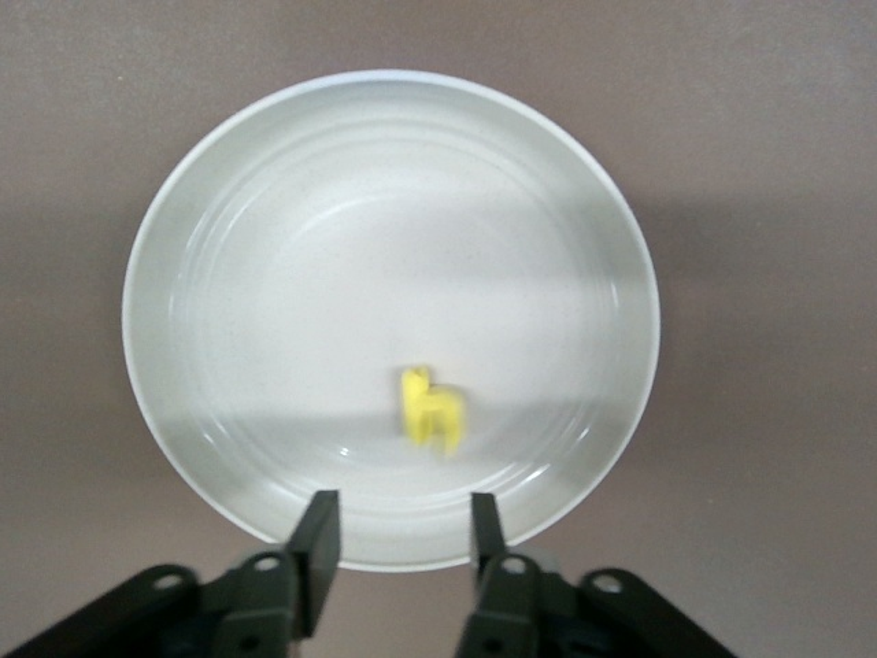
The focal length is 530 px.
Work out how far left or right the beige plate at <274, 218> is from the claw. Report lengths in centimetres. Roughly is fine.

5 cm to the left.

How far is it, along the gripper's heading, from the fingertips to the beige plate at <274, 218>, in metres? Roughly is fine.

0.04 m.

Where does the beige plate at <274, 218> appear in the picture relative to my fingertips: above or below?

Above.

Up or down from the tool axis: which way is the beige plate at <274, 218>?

Up.

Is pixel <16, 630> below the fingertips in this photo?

Yes.

